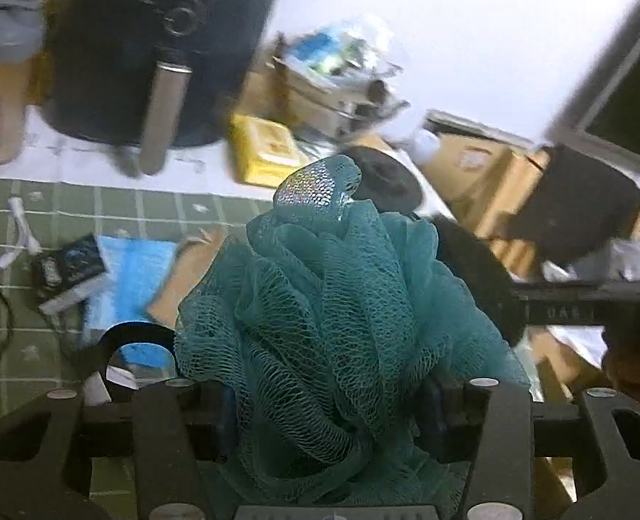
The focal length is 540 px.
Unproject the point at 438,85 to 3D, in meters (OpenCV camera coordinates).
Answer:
(0.266, -0.391, 1.144)

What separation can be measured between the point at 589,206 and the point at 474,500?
2.981ft

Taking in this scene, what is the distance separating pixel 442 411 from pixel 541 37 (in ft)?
4.044

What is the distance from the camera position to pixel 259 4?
0.549 m

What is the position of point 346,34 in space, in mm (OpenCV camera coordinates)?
(37, -324, 725)

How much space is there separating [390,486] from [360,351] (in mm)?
35

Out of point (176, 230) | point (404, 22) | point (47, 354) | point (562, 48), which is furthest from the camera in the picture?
point (562, 48)

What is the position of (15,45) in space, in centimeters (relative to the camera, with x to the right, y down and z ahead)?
(-28.1, -19.2, 40.7)

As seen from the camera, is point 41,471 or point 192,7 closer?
point 41,471

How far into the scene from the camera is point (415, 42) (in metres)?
1.039

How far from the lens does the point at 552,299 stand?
32.3 cm

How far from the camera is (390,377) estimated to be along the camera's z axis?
0.121 metres

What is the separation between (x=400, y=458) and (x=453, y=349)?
2.9cm

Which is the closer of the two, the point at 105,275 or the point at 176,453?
the point at 176,453

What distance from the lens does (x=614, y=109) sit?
120.2 cm

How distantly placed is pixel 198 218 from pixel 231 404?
510 millimetres

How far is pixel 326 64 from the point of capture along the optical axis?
693mm

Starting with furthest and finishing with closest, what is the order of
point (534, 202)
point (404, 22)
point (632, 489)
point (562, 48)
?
point (562, 48)
point (404, 22)
point (534, 202)
point (632, 489)

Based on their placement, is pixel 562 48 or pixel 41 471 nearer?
pixel 41 471

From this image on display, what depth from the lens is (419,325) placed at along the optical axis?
129mm

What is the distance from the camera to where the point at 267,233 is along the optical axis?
14.0 cm

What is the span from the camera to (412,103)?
3.838 feet
